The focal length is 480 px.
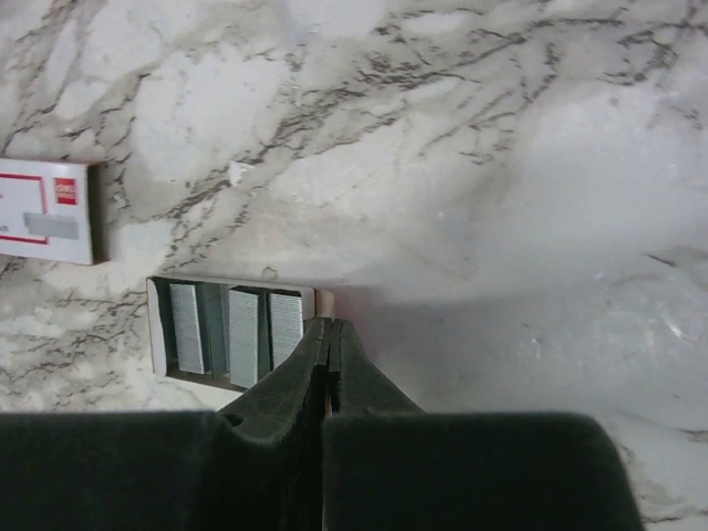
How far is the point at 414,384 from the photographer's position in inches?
6.21

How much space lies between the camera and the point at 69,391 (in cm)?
21.7

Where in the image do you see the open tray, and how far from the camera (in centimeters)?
(154, 329), 17.9 centimeters

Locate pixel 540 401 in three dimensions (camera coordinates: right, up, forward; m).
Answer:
(0.056, -0.041, 0.144)

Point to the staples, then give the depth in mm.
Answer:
[230, 332], 168 mm

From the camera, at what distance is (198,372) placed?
0.580 feet

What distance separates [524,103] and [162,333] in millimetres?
144

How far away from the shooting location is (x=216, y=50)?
0.533 feet

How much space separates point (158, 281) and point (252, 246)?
41mm

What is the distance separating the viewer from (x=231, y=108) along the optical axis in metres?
0.164

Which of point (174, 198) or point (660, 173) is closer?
point (660, 173)

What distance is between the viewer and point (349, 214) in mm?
156

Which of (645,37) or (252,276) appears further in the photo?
(252,276)

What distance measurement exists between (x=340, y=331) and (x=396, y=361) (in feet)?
0.120

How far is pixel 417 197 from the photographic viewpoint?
0.147 m

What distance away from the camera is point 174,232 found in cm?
18.1

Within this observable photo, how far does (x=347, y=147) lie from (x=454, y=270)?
5.1 cm

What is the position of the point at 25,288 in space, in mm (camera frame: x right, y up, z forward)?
(-149, -10, 216)

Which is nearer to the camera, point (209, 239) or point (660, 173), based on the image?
point (660, 173)
